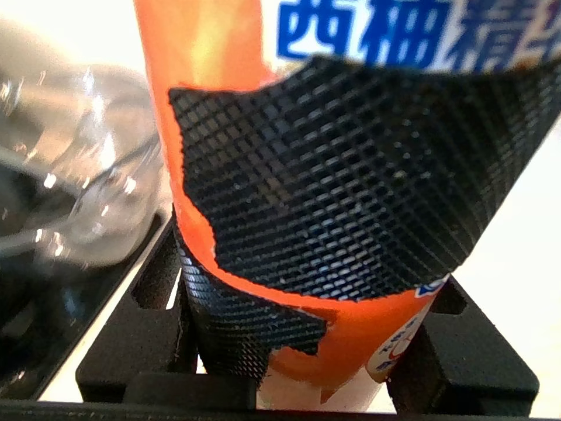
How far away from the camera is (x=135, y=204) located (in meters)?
0.271

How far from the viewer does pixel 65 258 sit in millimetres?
251

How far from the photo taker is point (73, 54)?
31.3cm

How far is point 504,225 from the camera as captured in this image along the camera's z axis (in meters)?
0.287

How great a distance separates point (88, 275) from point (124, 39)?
0.595 feet

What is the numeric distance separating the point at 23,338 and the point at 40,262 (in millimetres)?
51

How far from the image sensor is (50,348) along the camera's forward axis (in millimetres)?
236

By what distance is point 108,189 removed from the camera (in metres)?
0.260

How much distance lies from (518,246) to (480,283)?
0.047 meters

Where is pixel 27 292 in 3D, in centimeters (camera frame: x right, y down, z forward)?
(-17.7, 5.7, 25.0)

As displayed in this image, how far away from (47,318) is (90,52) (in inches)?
8.44

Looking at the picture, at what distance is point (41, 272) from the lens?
0.251 meters

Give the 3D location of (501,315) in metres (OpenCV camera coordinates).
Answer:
(0.140, 0.067, 0.250)

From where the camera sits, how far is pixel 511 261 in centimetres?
27.6

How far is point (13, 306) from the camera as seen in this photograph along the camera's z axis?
245 millimetres

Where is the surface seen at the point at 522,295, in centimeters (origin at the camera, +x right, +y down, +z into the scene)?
(15.8, 5.6, 25.8)
